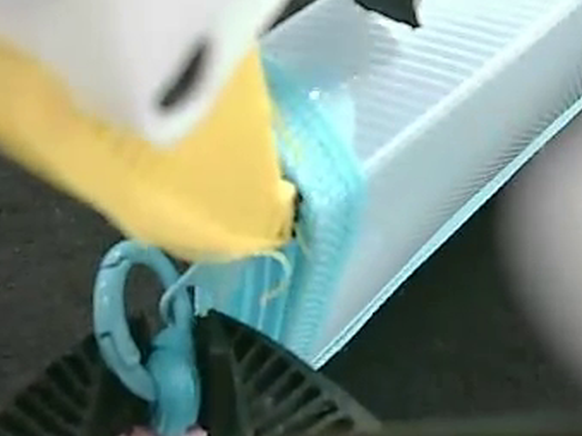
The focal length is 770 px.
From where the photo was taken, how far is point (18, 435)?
0.313 feet

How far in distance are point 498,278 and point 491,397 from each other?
3.4 centimetres

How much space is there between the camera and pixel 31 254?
0.646 feet

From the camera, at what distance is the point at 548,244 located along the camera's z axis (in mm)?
235

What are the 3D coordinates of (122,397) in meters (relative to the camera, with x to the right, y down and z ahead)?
(-0.026, 0.027, 0.117)

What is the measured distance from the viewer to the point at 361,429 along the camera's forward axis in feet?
0.31

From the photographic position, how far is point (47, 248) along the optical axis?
7.81 inches

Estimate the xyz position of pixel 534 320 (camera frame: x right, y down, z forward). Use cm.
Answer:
(7.0, 2.9, 22.8)

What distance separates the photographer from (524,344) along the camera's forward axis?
0.739 ft

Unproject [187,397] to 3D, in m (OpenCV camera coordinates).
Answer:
(-0.016, 0.027, 0.118)

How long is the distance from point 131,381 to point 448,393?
121 mm

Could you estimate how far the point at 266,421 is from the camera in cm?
10.0

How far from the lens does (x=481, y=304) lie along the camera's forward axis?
0.23m

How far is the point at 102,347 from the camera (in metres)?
0.12
